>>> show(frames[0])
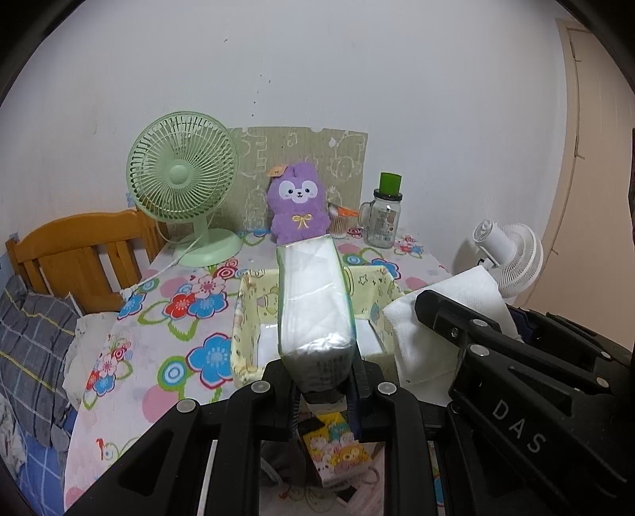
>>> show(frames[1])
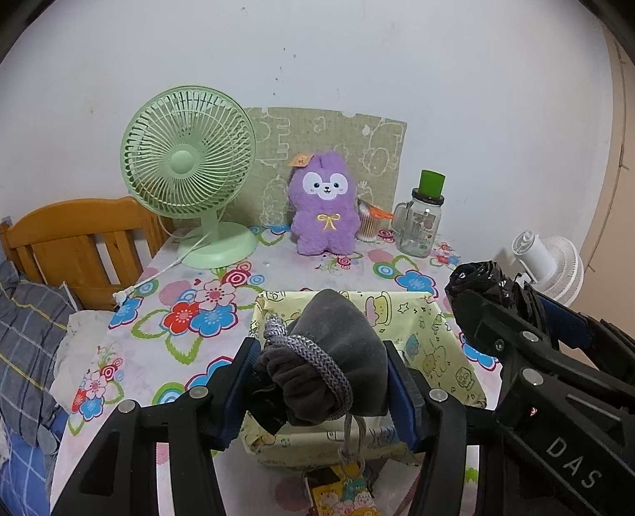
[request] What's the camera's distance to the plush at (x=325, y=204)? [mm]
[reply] 483 millimeters
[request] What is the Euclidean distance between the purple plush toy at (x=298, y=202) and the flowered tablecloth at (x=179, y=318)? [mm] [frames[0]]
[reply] 346 millimeters
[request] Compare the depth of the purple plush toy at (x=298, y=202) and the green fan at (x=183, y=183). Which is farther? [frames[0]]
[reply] The purple plush toy
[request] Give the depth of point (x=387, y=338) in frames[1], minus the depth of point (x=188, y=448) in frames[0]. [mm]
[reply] 245 millimeters
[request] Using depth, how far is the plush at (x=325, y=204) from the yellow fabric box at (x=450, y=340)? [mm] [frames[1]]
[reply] 342 millimeters
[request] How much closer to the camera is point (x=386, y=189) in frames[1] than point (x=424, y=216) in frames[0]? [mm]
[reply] 135 millimeters
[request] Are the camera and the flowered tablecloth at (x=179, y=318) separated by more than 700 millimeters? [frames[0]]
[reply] No
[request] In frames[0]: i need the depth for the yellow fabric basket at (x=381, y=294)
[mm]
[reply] 327 millimeters
